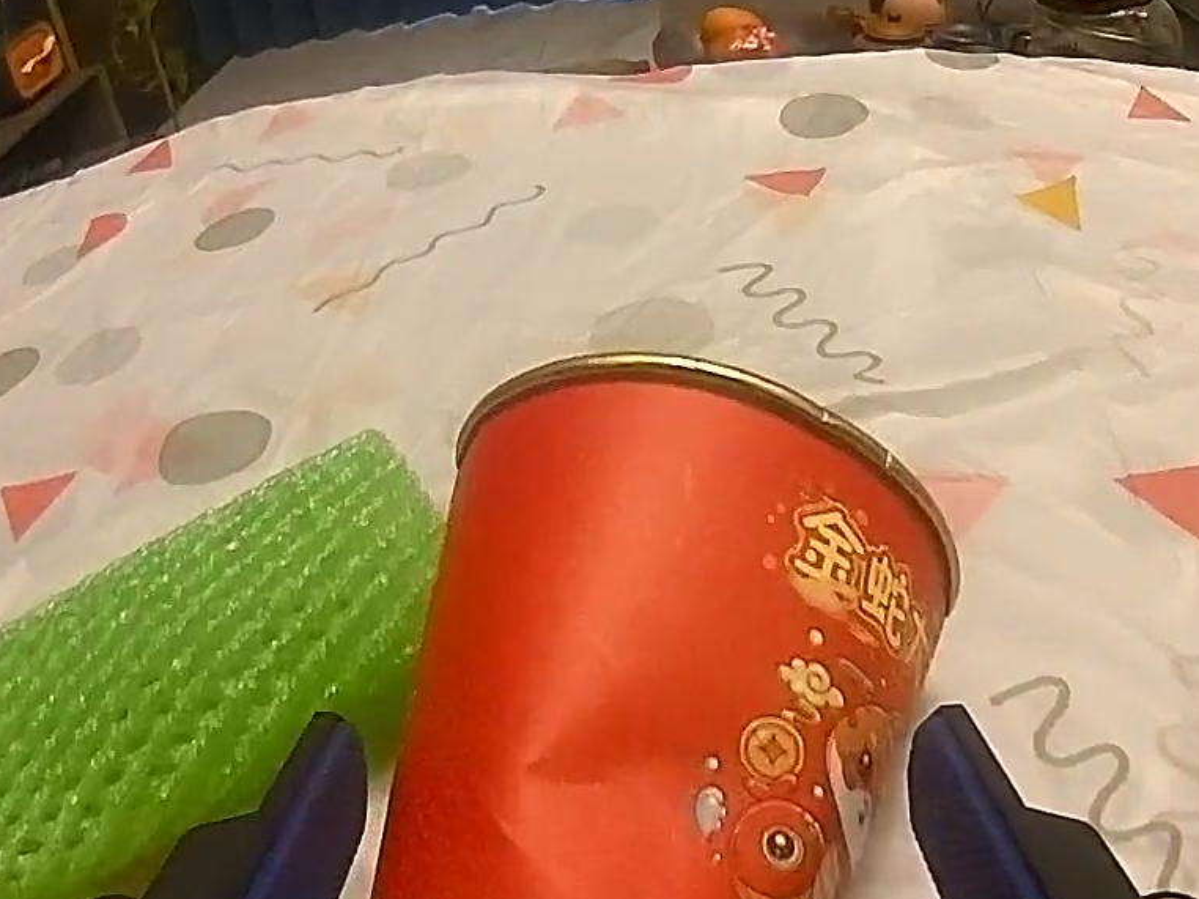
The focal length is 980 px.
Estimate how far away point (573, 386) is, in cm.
12.5
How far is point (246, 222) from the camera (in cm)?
32.7
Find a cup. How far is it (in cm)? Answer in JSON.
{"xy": [696, 588], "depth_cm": 11.0}
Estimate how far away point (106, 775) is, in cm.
13.0
